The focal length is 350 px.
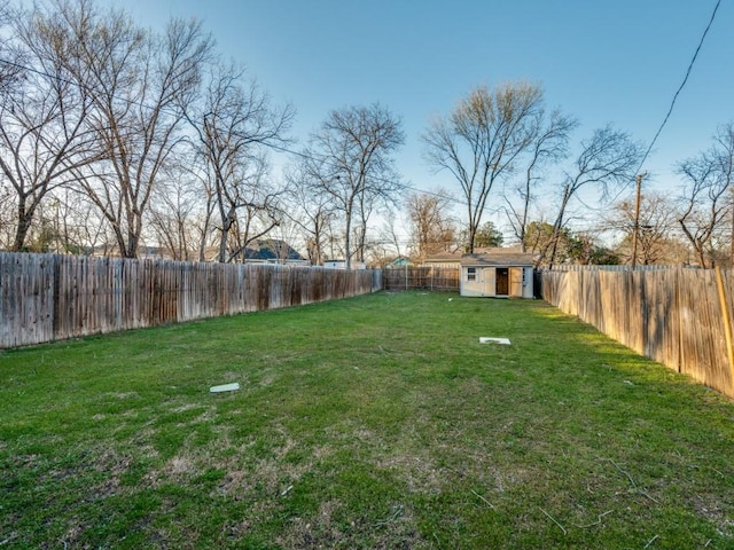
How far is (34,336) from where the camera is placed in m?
5.78

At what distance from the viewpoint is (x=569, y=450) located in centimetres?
244

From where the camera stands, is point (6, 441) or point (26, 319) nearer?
point (6, 441)

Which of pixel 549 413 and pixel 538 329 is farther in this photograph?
pixel 538 329

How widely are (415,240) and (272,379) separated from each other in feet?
104

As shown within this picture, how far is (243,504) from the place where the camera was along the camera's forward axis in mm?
1863

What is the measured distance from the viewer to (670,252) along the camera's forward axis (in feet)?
76.2

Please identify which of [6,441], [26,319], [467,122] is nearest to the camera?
[6,441]

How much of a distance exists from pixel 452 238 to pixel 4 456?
35.3 metres

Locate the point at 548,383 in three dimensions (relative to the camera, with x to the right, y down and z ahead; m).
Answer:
(2.06, 1.23, 3.93)

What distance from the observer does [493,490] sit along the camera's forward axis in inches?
78.4

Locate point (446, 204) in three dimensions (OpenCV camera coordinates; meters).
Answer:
(7.51, -6.64, 32.75)

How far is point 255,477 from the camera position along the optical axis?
2.11m

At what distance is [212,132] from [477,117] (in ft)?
57.7

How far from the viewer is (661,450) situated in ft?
8.01

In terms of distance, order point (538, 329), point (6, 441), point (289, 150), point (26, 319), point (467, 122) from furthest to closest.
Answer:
point (467, 122), point (289, 150), point (538, 329), point (26, 319), point (6, 441)

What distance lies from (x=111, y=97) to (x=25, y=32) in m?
2.19

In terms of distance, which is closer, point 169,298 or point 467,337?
point 467,337

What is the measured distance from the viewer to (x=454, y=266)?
2570cm

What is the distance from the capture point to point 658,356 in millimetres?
4871

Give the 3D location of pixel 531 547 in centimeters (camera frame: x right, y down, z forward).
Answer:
(74, 123, 157)

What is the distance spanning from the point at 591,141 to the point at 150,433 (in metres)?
26.4

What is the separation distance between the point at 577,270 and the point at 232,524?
36.4 feet
